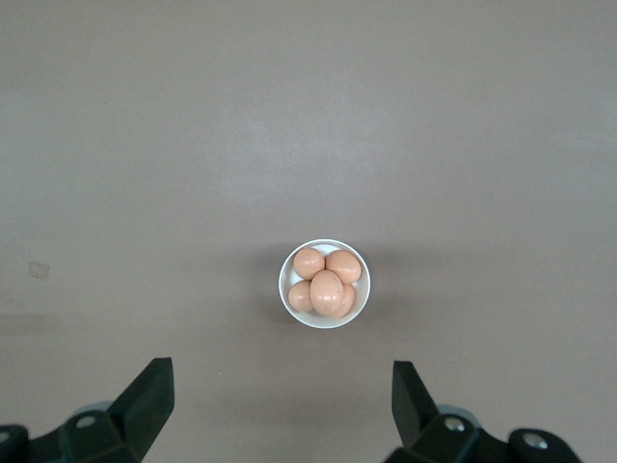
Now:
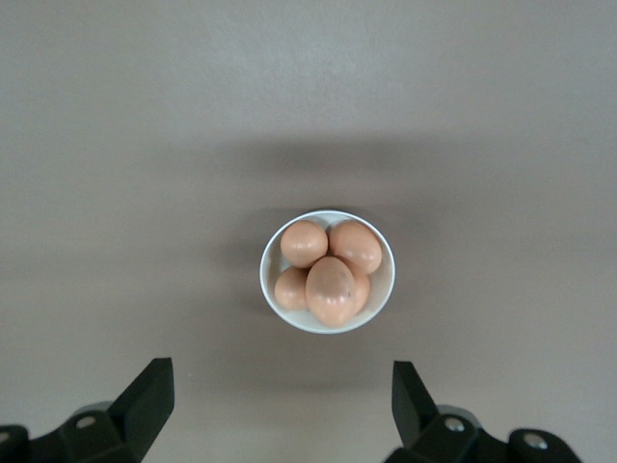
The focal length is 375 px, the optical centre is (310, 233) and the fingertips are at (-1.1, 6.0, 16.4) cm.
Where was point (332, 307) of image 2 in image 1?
[327, 302]
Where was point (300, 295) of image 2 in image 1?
[306, 297]
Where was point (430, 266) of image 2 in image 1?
[397, 283]
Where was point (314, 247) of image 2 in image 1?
[316, 263]
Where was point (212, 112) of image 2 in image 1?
[251, 180]
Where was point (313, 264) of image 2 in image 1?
[315, 275]
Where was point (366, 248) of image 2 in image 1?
[350, 265]
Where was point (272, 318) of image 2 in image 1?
[285, 325]
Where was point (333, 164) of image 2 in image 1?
[328, 213]
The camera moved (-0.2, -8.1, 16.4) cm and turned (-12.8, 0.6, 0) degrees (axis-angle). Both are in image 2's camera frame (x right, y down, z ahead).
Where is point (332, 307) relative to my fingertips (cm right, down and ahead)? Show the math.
Match in image 1: (327, 302)
Lens distortion: small
With the camera's turn undone = (327, 302) rotated by (12.8, -0.6, 0) degrees = (323, 217)
Disparity in y = 217 - 307 = -90 px
Pixels from centre = 217 - 233 = -16 px
Depth = (focal length × move down - pixels from centre × move ahead) / disparity = (375 × (-8.1) - (-16) × 16.4) / (-90) = (-3037.5 - (-262.4)) / (-90) = -2775.1 / (-90) = 30.8 cm
Right of the camera = (x - centre x) × depth / focal length = (332 - 310) × 30.8 / 375 = 1.8 cm
Down from the camera = (y - centre y) × depth / focal length = (307 - 233) × 30.8 / 375 = 6.1 cm
From the fingertips = (right, down, depth) - fingertips = (1.8, 6.1, 30.8) - (-1.1, 6.0, 16.4) = (2.9, 0.1, 14.4) cm
Between the fingers? no
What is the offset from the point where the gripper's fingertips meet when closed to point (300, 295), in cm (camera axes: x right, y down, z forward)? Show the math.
Match in image 1: (306, 297)
Lens distortion: small
With the camera's turn undone = (306, 297) rotated by (12.8, -0.6, 0) degrees = (302, 213)
Disparity in y = 213 - 295 = -82 px
Pixels from centre = 213 - 233 = -20 px
Depth = (focal length × move down - pixels from centre × move ahead) / disparity = (375 × (-8.1) - (-20) × 16.4) / (-82) = (-3037.5 - (-328)) / (-82) = -2709.5 / (-82) = 33.0 cm
Right of the camera = (x - centre x) × depth / focal length = (300 - 310) × 33.0 / 375 = -0.9 cm
Down from the camera = (y - centre y) × depth / focal length = (295 - 233) × 33.0 / 375 = 5.5 cm
From the fingertips = (right, down, depth) - fingertips = (-0.9, 5.5, 33.0) - (-1.1, 6.0, 16.4) = (0.2, -0.5, 16.6) cm
Between the fingers? no
